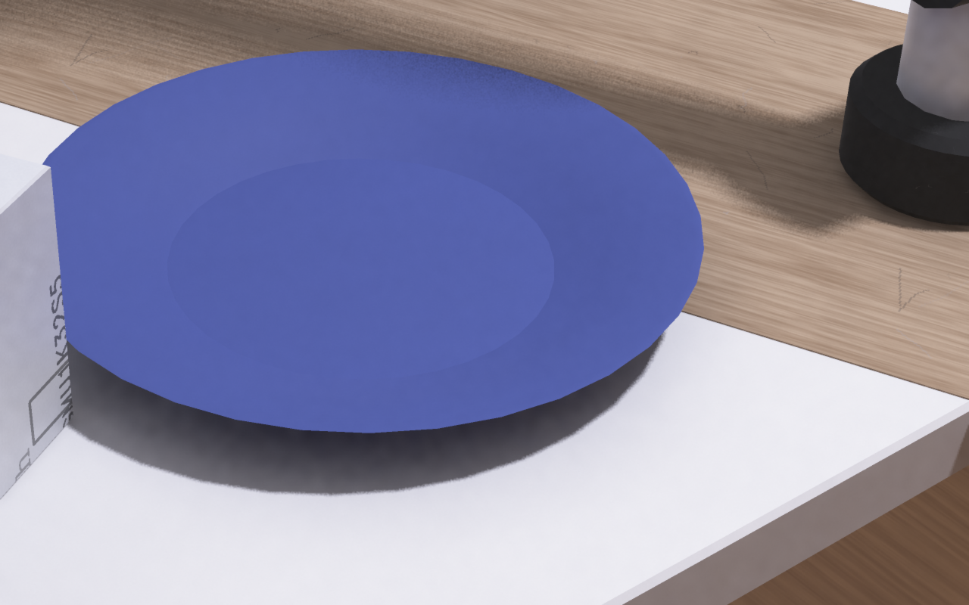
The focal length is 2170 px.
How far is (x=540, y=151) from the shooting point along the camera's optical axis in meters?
0.777

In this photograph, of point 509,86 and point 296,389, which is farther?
point 509,86

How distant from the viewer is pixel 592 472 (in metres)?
0.653

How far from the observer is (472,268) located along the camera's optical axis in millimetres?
729

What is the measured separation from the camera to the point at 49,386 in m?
0.644

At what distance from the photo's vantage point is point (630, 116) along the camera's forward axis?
0.822 metres

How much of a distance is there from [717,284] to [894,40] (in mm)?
197

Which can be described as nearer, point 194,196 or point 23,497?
point 23,497

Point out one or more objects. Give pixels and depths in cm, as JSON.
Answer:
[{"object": "plate", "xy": [367, 240], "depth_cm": 74.0}]

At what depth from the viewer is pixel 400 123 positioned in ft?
2.601

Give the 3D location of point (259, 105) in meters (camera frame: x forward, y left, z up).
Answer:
(0.790, 0.082, 0.072)

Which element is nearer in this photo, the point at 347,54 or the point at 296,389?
the point at 296,389

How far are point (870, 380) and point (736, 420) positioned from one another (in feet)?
0.164

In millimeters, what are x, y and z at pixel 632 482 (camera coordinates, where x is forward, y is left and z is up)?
(650, -44, -54)

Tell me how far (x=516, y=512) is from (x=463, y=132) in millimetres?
196

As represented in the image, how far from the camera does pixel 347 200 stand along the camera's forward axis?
0.761m

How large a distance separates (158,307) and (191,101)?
0.112 m

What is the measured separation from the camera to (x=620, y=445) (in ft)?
2.178
